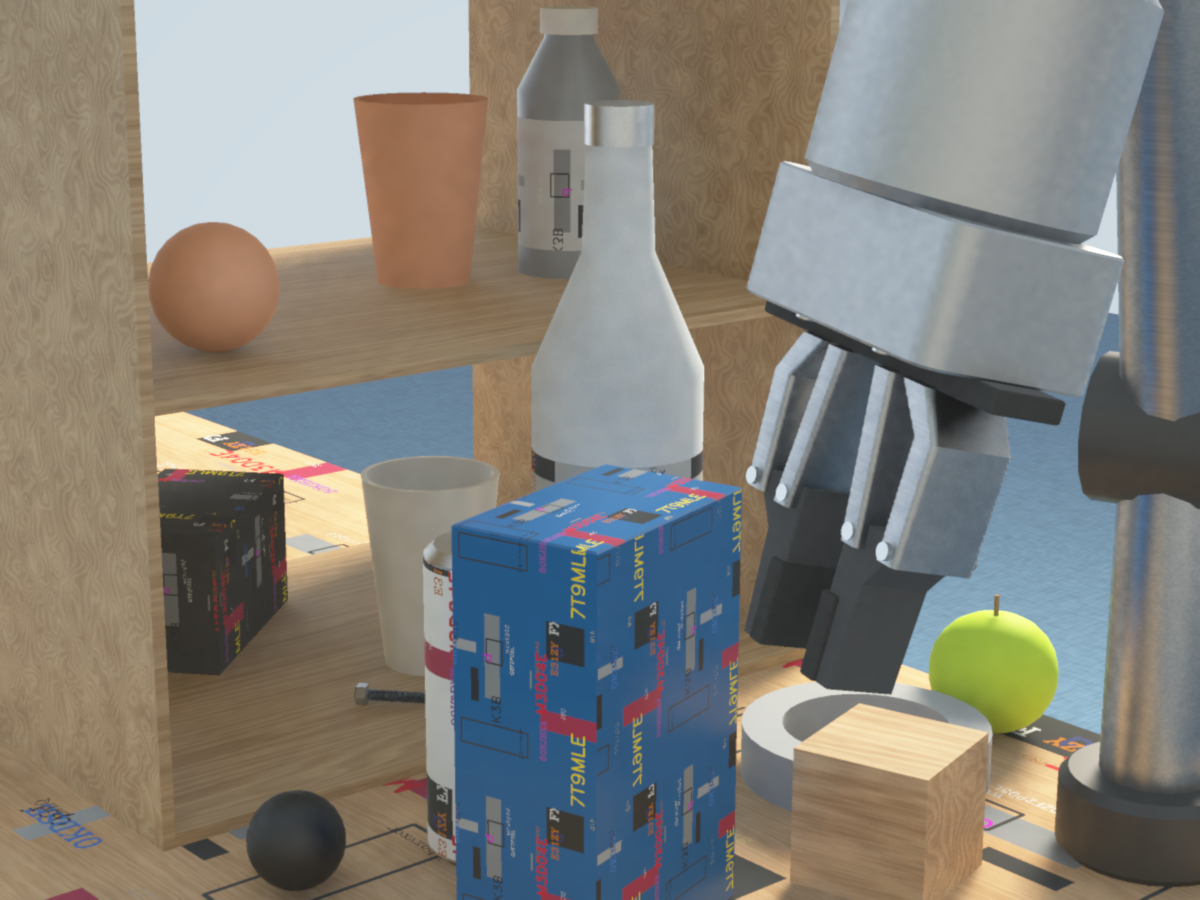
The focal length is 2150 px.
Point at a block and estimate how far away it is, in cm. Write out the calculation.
Position in the image: (888, 806)
Endpoints: (792, 798), (984, 808)
Size in pixels = √((984 − 792)² + (808 − 798)²) = 192 px
Real size ≈ 8.1 cm
Depth = focal length × real size / size in pixels = 2150 × 8.1 / 192 = 90.7 cm
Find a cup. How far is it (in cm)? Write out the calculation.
Position in the image: (422, 183)
Endpoints: (365, 190), (478, 190)
Size in pixels = 478 − 365 = 113 px
Real size ≈ 5.7 cm
Depth = focal length × real size / size in pixels = 2150 × 5.7 / 113 = 108.5 cm
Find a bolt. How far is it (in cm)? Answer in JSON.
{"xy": [385, 695], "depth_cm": 104.3}
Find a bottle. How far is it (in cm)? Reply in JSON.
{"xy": [557, 139], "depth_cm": 111.1}
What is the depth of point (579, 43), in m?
1.112
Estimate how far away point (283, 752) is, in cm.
98.8
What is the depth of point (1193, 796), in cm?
87.2
